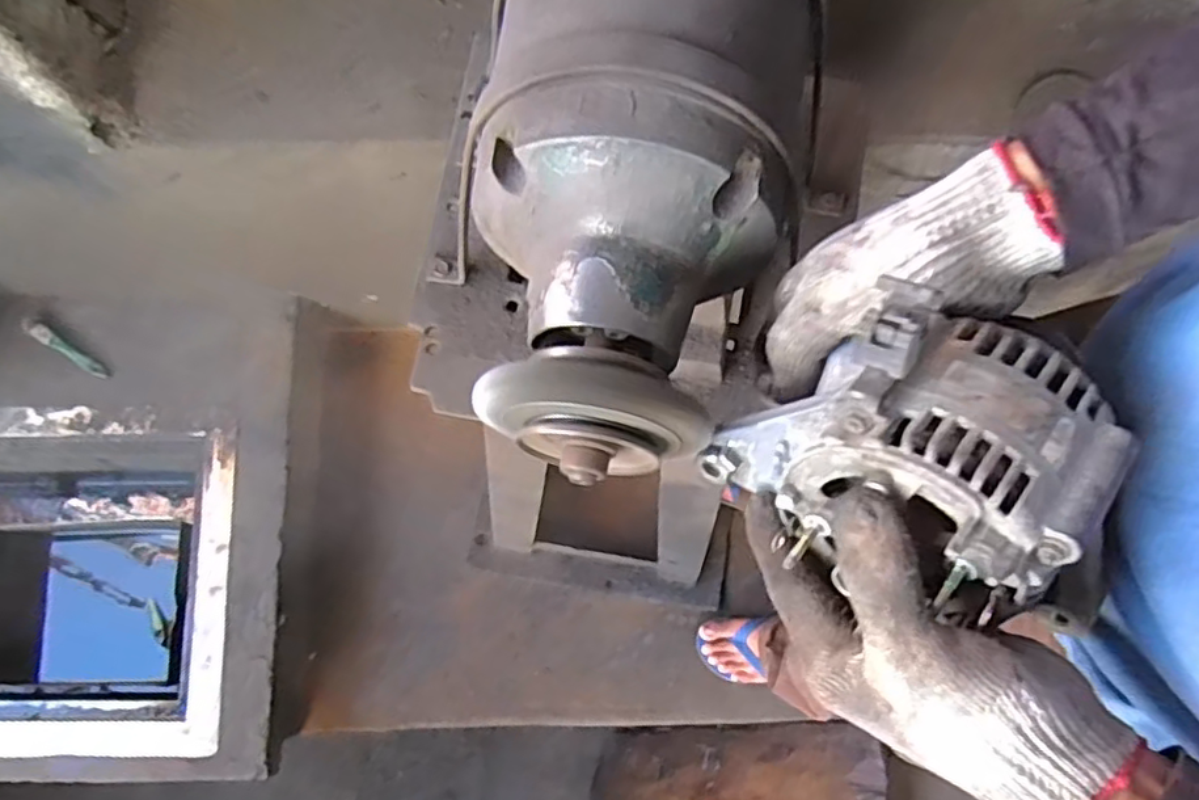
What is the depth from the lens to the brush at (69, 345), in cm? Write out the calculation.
Opposite edges: (22, 320), (112, 377)
Physical span across the line of sight: about 16.8 cm
Span in pixels = sqrt((112 - 22)^2 + (377 - 320)^2) = 107 px
Focal length: about 760 px
Distance = focal length * physical span / span in pixels = 760 * 16.8 / 107 = 119.3 cm
